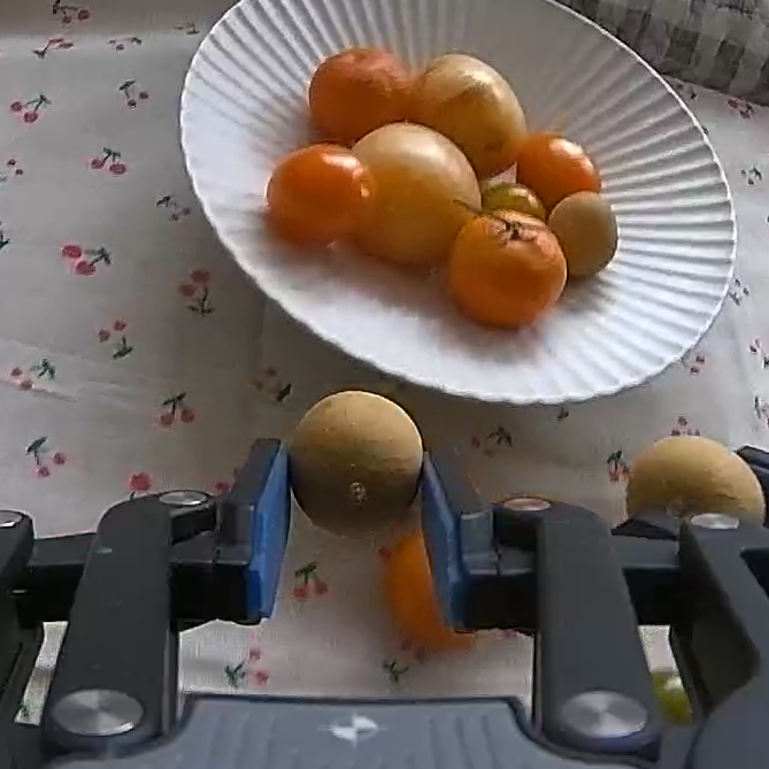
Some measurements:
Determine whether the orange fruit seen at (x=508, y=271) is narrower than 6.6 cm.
yes
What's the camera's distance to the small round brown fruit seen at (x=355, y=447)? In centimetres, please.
The camera is 13.9 cm from the small round brown fruit seen at (x=355, y=447).
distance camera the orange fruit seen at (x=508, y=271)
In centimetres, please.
26.4 cm.
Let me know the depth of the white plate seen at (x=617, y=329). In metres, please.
I'd estimate 0.277 m.
